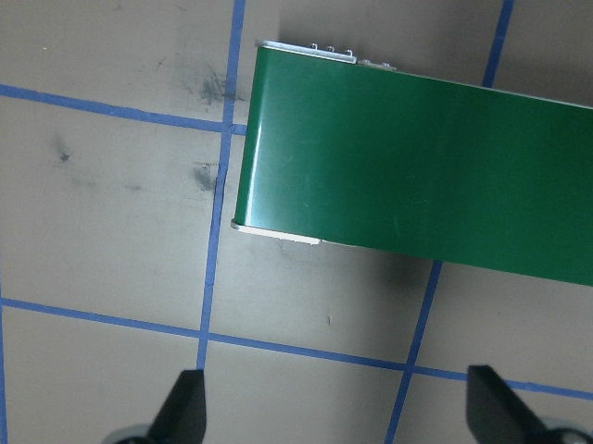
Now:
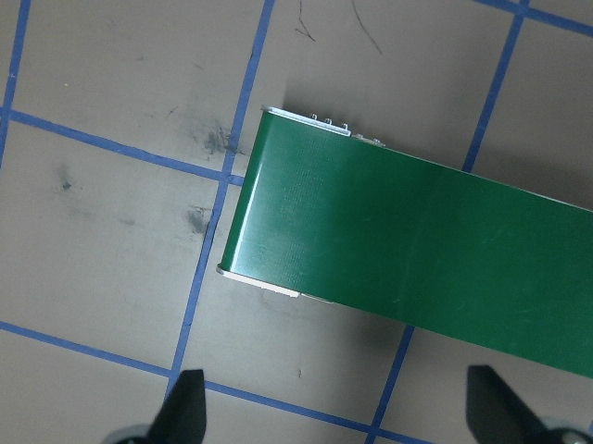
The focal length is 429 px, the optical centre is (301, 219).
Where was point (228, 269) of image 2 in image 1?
[243, 223]
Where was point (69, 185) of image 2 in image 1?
[67, 156]
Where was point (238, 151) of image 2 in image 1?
[237, 97]
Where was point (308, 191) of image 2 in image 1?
[316, 131]
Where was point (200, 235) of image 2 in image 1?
[210, 192]
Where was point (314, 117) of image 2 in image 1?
[314, 46]
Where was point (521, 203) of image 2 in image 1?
[551, 115]
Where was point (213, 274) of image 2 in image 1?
[228, 230]
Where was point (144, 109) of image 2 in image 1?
[130, 64]
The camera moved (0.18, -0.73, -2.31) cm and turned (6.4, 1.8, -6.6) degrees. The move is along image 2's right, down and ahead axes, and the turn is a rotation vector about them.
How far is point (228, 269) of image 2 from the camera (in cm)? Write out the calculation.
Match in image 1: (243, 223)
Lens distortion: small
With the camera's turn undone = (243, 223) rotated by (-6.4, -1.8, 6.6) degrees = (226, 264)
Parallax in y = 264 − 269 = -5 px, too small to triangulate
Depth ≈ 40.5 cm
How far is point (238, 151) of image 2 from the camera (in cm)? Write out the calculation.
Match in image 1: (237, 97)
Lens distortion: small
With the camera's turn undone = (237, 97) rotated by (-6.4, -1.8, 6.6) degrees = (236, 140)
Parallax in y = 140 − 151 = -11 px
Pixels from centre = 140 − 219 = -79 px
Depth = (focal length × move down − pixels from centre × move ahead) / parallax = (429 × (-0.73) − (-79) × (-2.31)) / (-11) = (-313.17 − 182.49) / (-11) = -495.66 / (-11) = 45.1 cm
